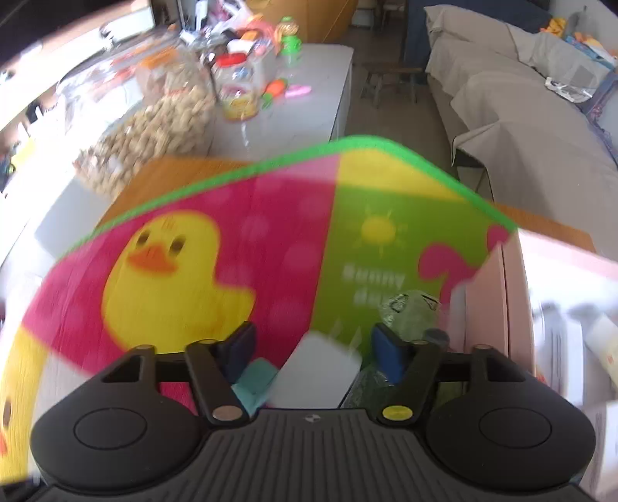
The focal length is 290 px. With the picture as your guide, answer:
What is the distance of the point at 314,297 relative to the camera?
182 millimetres

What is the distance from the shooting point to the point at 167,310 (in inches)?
6.86

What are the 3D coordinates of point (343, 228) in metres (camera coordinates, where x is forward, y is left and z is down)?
(0.211, -0.023, -0.023)

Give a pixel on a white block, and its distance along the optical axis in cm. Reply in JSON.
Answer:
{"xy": [316, 370], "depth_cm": 11.3}

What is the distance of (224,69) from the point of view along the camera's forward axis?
0.461m

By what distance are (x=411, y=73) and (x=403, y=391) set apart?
1.741 meters

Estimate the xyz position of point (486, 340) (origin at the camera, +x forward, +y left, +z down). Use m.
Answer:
(0.128, -0.092, 0.042)

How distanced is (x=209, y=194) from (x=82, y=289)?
138 millimetres

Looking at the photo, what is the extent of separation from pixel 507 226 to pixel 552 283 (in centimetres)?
9.2

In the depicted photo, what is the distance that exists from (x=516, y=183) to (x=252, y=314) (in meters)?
0.607

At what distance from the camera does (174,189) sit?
255 millimetres

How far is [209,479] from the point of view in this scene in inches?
1.40

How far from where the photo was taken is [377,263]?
7.62 inches

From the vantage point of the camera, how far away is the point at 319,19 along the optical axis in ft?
4.210

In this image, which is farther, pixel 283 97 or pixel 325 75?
pixel 325 75

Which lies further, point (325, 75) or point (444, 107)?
point (444, 107)

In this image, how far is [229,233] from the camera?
8.29 inches

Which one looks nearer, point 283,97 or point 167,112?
point 167,112
